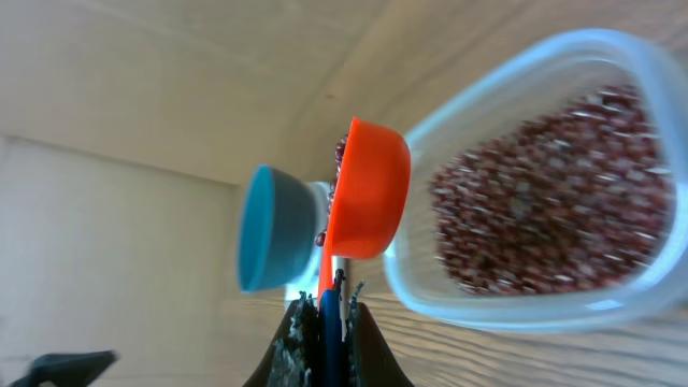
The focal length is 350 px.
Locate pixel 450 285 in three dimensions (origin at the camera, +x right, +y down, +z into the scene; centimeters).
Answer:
(6.9, 5.9, 21.8)

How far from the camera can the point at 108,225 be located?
106.3 cm

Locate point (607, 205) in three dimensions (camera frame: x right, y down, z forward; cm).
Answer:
(12.2, 0.6, 15.8)

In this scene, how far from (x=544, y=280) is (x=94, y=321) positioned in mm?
1210

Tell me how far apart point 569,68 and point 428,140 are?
8.5cm

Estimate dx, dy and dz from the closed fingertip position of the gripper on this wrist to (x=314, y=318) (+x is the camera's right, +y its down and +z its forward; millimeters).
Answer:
(-6, -6, -16)

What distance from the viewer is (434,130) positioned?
0.700ft

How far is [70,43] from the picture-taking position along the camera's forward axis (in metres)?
0.58

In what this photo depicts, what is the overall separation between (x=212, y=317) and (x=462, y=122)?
1167mm

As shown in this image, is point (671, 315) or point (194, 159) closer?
point (671, 315)

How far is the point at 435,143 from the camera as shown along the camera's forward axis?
222 millimetres

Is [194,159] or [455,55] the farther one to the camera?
[194,159]

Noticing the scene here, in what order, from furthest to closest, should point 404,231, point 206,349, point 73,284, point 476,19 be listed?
1. point 206,349
2. point 73,284
3. point 476,19
4. point 404,231

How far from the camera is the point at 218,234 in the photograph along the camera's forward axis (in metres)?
1.22

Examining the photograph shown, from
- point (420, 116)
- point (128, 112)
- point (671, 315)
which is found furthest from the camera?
point (128, 112)

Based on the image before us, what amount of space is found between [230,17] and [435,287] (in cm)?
47.9

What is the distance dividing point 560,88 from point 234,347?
86.6 cm

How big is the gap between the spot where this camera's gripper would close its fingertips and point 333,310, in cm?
1.4

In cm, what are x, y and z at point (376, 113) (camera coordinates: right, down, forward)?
(4.4, -9.7, 43.3)

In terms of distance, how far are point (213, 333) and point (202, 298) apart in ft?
0.41

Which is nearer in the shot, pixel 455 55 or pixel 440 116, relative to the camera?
pixel 440 116

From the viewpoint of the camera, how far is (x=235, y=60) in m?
0.60

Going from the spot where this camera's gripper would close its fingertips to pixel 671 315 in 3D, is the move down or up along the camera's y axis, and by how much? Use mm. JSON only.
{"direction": "down", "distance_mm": 21}

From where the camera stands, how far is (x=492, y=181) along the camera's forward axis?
0.686ft

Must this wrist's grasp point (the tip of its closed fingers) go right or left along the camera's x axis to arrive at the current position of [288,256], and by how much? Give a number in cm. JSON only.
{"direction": "left", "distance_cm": 6.1}

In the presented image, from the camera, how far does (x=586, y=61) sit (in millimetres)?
143

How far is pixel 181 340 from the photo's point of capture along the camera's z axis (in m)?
1.09
